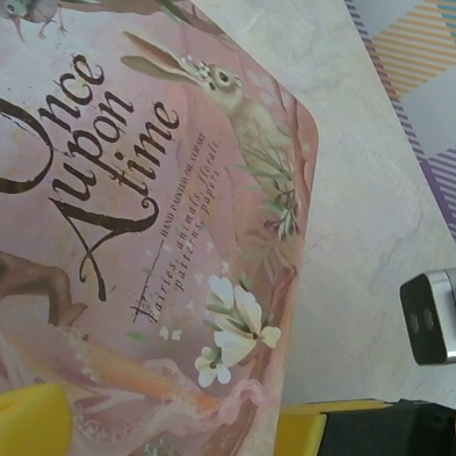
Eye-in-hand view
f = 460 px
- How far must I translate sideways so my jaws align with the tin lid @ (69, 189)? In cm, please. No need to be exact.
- Around 5 centimetres left.
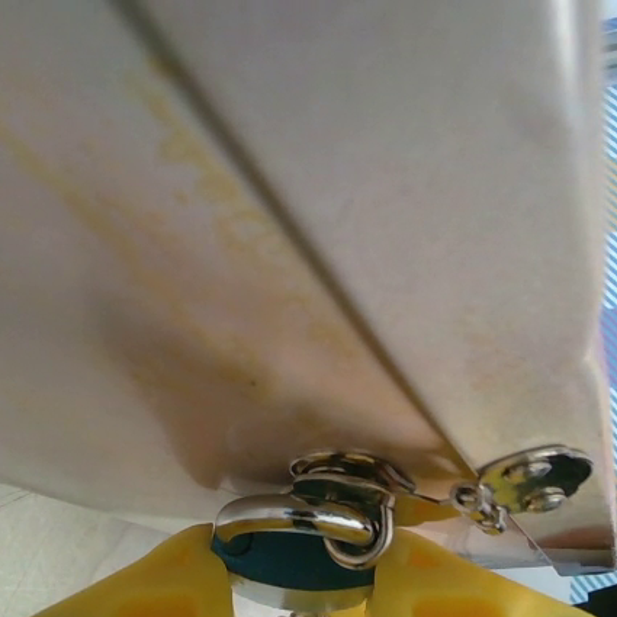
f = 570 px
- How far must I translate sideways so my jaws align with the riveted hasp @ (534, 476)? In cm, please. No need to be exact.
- Around 3 centimetres right.
